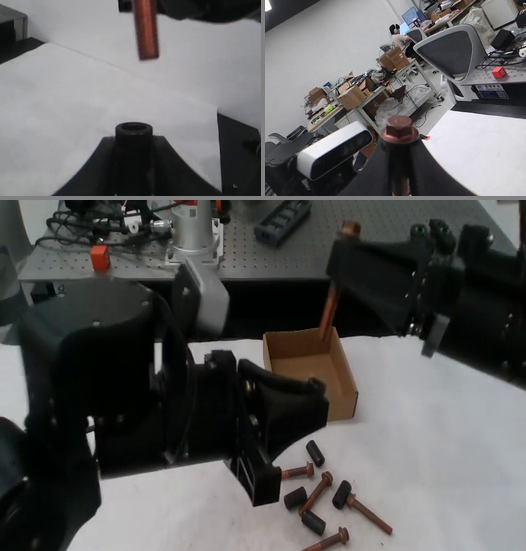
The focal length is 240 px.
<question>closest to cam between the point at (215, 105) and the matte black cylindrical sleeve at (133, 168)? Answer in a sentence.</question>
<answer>The matte black cylindrical sleeve at (133, 168) is nearer the lens.</answer>
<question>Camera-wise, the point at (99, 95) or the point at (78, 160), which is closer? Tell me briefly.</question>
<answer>Should be the point at (78, 160).</answer>
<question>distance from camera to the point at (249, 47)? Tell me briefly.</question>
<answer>Around 570 mm.</answer>
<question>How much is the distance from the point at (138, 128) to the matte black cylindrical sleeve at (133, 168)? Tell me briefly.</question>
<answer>Straight line: 19 mm.</answer>
